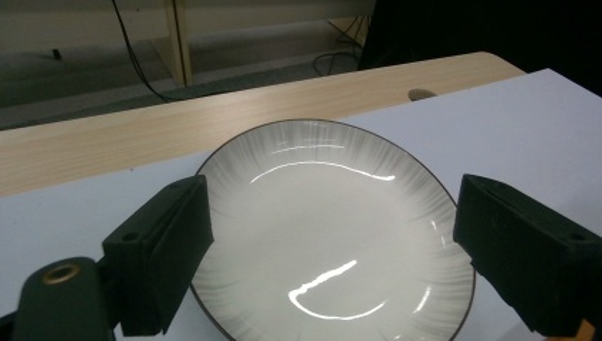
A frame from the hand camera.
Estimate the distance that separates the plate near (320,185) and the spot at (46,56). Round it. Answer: 1.76m
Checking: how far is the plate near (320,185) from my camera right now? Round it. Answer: 0.24m
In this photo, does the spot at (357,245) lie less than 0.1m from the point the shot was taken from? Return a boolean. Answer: False
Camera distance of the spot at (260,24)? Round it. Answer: 1.43m
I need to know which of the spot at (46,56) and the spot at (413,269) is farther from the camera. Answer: The spot at (46,56)
